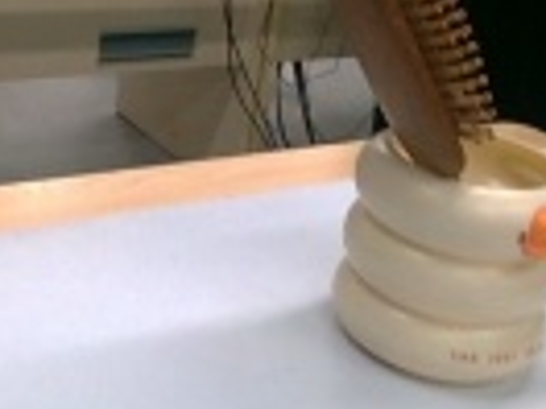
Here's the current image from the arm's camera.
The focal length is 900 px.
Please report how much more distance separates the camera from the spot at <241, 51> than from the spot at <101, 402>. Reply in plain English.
The additional distance from the camera to the spot at <241, 51>, beyond the spot at <101, 402>, is 1.464 m.
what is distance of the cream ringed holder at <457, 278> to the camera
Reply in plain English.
The photo places the cream ringed holder at <457, 278> at a depth of 0.416 m.
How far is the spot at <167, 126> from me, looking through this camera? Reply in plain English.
Measured from the camera, the spot at <167, 126> is 2.192 m away.
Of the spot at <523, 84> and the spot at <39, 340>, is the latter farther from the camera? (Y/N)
N.
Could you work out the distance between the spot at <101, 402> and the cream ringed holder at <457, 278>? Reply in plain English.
The spot at <101, 402> and the cream ringed holder at <457, 278> are 0.164 m apart.
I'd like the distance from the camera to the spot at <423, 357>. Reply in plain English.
The photo places the spot at <423, 357> at a depth of 0.432 m.
